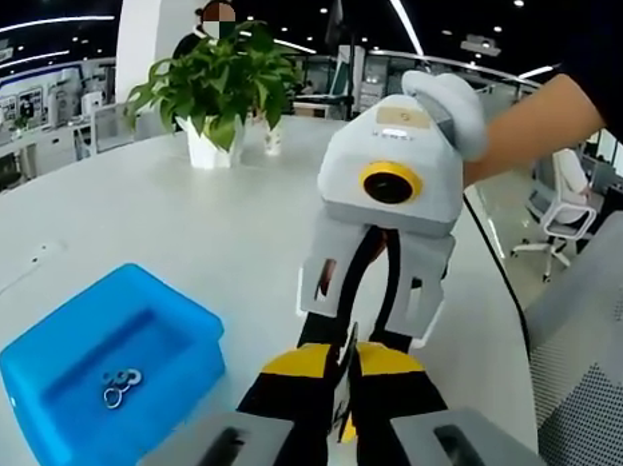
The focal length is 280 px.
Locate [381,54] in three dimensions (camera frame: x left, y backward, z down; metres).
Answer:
(-1.350, -4.759, -3.628)

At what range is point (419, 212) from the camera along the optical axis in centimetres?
13.6

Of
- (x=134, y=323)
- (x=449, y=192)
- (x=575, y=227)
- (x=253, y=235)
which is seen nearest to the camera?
(x=449, y=192)

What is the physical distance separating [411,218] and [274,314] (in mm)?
164

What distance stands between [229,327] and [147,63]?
3191mm

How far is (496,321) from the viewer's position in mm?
237

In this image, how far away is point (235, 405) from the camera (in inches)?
6.60

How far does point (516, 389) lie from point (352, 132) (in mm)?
238

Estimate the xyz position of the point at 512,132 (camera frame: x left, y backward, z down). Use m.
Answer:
(-0.166, -0.181, -0.083)

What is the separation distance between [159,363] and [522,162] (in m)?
0.35

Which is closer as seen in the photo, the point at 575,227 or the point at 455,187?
the point at 455,187

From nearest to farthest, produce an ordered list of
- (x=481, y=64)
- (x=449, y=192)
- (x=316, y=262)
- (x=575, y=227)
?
(x=449, y=192) → (x=316, y=262) → (x=575, y=227) → (x=481, y=64)

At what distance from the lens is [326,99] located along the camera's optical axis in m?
1.77

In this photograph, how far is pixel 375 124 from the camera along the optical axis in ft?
0.38

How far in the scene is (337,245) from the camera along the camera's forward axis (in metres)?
0.17

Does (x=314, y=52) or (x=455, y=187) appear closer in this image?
(x=455, y=187)

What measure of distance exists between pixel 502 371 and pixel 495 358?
0.02 m

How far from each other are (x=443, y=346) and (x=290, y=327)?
137mm

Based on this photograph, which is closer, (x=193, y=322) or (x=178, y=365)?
(x=178, y=365)

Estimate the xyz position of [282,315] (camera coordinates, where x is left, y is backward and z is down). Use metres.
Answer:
(0.027, -0.252, 0.076)

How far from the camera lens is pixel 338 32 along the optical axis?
4.802 ft

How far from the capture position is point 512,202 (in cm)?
271.5

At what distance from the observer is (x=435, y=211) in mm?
132
